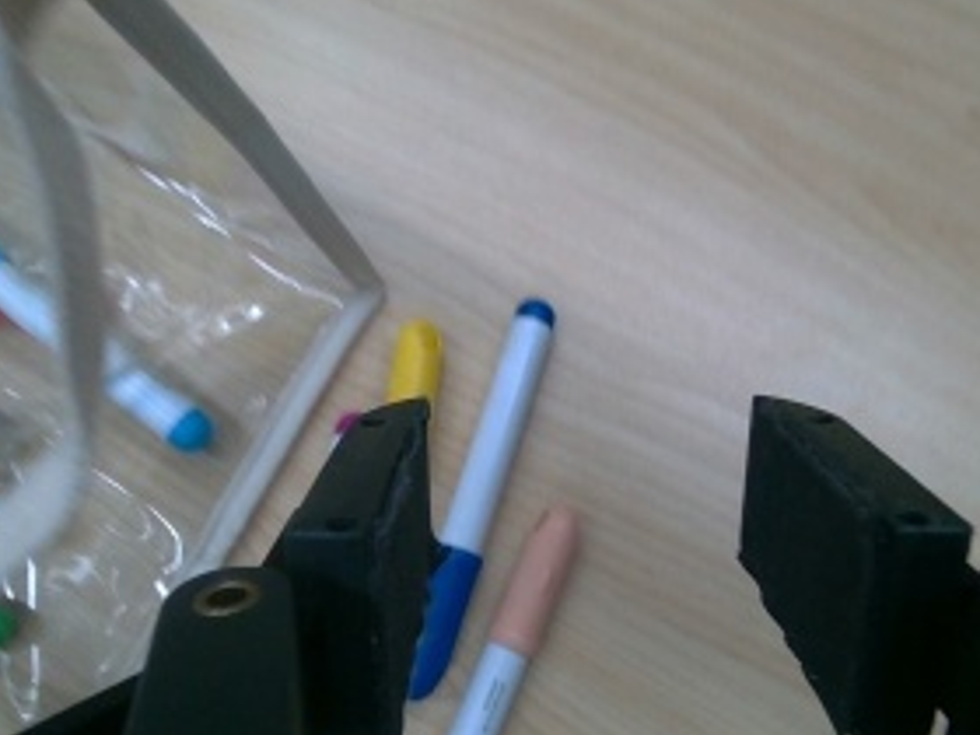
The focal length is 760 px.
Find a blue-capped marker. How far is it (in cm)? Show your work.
Location: (495, 456)
Endpoints: (414, 699), (539, 301)
Size in pixels = √((539 - 414)² + (699 - 301)²) = 417 px
Real size ≈ 13.4 cm
Distance from the camera = focal length · real size / size in pixels = 760 · 13.4 / 417 = 24.4 cm
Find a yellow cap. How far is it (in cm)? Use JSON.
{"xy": [418, 355], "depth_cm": 25.4}
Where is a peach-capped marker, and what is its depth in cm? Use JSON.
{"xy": [530, 596], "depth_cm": 23.7}
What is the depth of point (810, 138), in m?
0.30
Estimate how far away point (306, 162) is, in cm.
29.3
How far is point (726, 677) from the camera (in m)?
0.24
